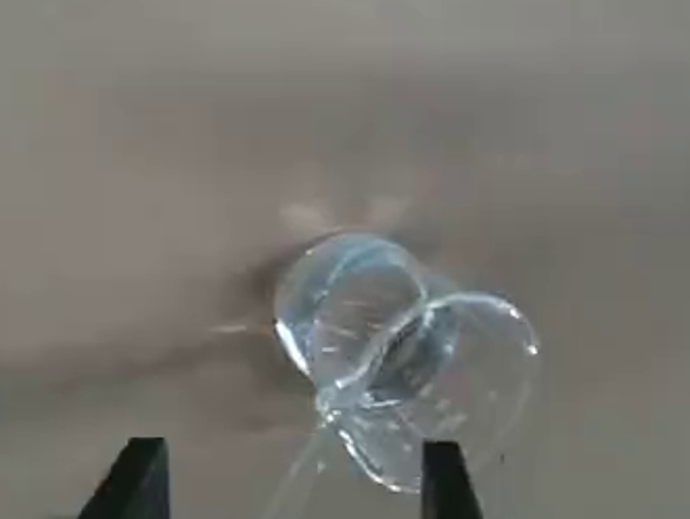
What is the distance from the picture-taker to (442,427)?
0.26 m

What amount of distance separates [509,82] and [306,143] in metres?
0.08

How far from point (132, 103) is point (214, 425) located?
0.362ft

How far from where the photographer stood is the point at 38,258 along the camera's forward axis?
0.774 feet

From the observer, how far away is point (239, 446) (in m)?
0.28

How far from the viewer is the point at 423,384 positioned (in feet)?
0.88

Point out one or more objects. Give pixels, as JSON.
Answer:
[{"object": "glass rod", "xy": [308, 474]}, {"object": "small beaker", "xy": [379, 358]}]

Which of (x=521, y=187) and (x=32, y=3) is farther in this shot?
(x=521, y=187)

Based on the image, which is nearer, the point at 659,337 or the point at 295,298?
the point at 295,298

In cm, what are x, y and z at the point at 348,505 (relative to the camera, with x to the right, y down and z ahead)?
(0.1, 9.1, 30.6)

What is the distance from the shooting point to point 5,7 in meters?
0.21

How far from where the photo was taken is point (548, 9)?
0.28m

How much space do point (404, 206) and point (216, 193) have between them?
66 millimetres

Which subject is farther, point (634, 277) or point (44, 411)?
point (634, 277)

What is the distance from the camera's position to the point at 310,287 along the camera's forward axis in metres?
0.26

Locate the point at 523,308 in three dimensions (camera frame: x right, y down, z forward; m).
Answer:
(0.068, 0.018, 0.310)

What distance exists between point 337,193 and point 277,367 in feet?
0.20

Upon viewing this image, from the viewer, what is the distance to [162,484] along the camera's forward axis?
14.8 centimetres
